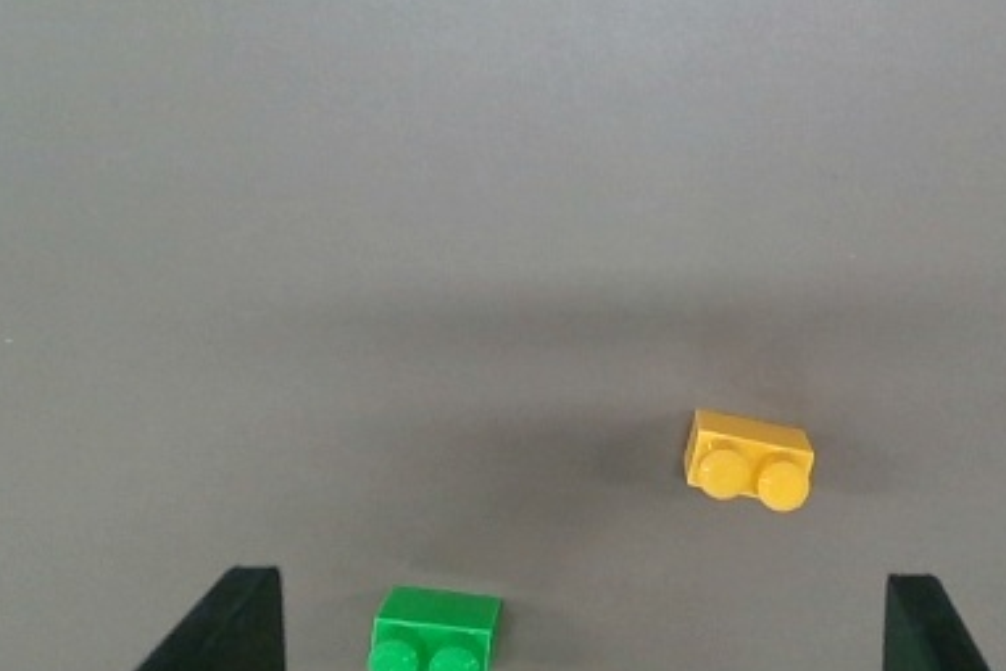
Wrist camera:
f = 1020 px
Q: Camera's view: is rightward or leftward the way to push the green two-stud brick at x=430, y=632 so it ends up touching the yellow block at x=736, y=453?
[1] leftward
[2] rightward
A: 2
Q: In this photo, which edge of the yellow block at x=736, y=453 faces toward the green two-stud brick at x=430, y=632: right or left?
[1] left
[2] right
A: 1
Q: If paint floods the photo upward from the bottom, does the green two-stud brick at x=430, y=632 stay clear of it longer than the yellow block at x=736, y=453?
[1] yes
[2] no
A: 2
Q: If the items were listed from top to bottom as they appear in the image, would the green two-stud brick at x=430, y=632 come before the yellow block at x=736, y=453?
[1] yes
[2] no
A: 2
